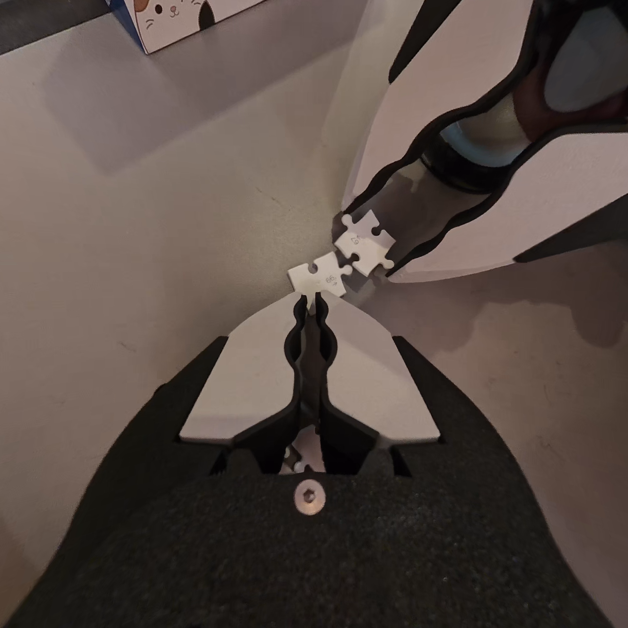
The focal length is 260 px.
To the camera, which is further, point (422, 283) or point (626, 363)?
point (626, 363)

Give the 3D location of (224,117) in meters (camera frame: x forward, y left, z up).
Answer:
(0.151, 0.052, 0.113)

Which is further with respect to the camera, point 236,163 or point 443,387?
point 236,163

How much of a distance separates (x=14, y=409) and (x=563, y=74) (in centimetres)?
25.5

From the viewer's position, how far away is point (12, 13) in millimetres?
137

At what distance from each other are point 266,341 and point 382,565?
6.5 centimetres

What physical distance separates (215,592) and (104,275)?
0.143 meters

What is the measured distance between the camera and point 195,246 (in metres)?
0.141

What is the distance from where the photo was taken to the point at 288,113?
0.159m

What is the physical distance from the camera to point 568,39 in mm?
84

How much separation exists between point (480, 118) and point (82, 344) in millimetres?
258

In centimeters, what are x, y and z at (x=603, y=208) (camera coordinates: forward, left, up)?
(7.9, -8.7, 3.2)

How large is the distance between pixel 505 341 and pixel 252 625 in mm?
187

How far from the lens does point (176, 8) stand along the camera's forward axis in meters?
0.138

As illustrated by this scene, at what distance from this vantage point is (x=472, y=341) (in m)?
0.164

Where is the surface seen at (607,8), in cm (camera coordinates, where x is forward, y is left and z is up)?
(7.4, -8.2, 8.5)

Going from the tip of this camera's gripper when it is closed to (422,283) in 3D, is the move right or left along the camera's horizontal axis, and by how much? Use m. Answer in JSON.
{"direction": "right", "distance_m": 0.068}

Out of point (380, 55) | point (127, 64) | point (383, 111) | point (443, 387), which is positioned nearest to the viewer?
point (443, 387)

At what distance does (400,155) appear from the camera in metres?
0.106

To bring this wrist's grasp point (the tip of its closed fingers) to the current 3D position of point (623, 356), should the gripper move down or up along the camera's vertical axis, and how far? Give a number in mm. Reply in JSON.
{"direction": "down", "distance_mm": 39}

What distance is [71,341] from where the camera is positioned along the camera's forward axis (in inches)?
4.96

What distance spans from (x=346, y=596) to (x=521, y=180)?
117 mm

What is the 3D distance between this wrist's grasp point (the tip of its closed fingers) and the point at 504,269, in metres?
0.132

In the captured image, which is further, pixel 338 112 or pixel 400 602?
pixel 338 112

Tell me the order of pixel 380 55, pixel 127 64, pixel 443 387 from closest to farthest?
pixel 443 387 < pixel 127 64 < pixel 380 55

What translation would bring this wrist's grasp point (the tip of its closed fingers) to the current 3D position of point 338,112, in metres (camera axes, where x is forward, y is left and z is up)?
(0.022, -0.017, 0.116)

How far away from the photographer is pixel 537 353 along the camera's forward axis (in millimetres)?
171
